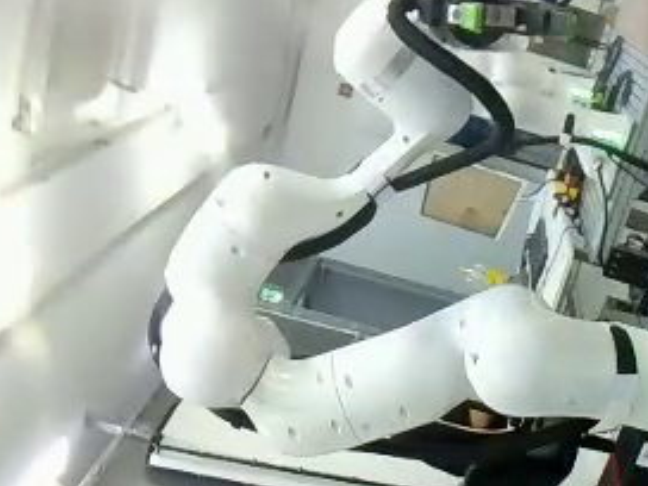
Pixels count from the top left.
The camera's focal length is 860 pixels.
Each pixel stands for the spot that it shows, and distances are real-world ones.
- dist the spot at pixel (x=34, y=365) to the spot at pixel (x=127, y=201): 0.75m
- the spot at pixel (x=172, y=10) observed depth: 3.29m
- measured distance the spot at pixel (x=27, y=415) to the spot at pixel (x=356, y=55): 2.72m
- depth at the spot at pixel (x=163, y=148): 3.63m
- lens-to-spot at pixel (x=108, y=196) distance: 3.29m
- camera range to the spot at pixel (x=127, y=201): 3.45m
